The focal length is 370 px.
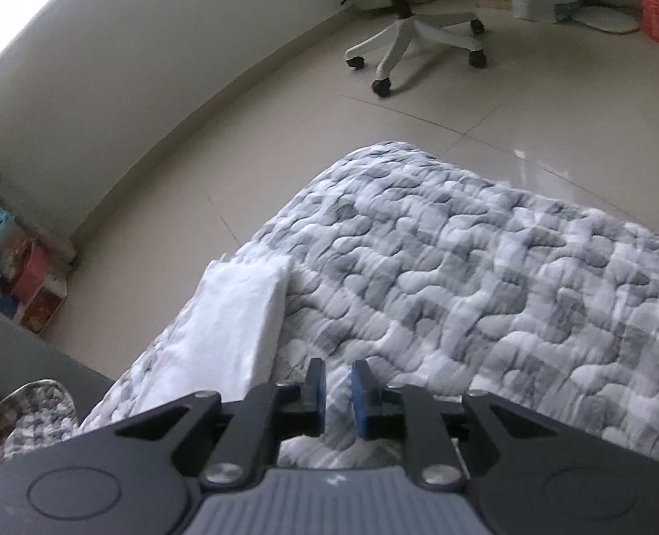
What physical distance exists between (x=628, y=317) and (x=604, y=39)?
1328mm

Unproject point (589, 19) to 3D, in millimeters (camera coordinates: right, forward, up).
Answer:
(950, 875, 926)

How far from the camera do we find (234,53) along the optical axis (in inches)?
63.63

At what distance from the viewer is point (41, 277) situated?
128.1 cm

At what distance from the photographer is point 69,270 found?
1511mm

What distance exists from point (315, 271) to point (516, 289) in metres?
0.112

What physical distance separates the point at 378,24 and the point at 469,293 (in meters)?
1.857

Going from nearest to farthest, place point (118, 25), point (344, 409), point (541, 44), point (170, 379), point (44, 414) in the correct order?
point (344, 409) < point (170, 379) < point (44, 414) < point (541, 44) < point (118, 25)

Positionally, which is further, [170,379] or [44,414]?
[44,414]

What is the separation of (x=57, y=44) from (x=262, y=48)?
3.473ft

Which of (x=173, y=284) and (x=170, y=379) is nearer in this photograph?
(x=170, y=379)

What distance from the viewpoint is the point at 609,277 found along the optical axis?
137 mm

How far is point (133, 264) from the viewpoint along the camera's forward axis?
3.981 feet

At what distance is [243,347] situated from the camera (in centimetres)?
19.8

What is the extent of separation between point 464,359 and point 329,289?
0.274ft

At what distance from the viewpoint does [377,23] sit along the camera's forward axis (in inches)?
61.73

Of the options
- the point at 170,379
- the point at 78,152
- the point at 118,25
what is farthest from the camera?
the point at 78,152

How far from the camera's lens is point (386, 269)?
0.196 metres

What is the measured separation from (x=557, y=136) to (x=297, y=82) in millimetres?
1133

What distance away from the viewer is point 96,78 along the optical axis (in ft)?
4.320

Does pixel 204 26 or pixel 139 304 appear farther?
pixel 204 26

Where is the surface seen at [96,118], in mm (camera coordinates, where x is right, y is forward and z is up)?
(-1112, 1417, 720)

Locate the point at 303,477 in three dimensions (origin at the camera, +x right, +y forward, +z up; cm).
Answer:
(-0.4, 5.4, -3.4)
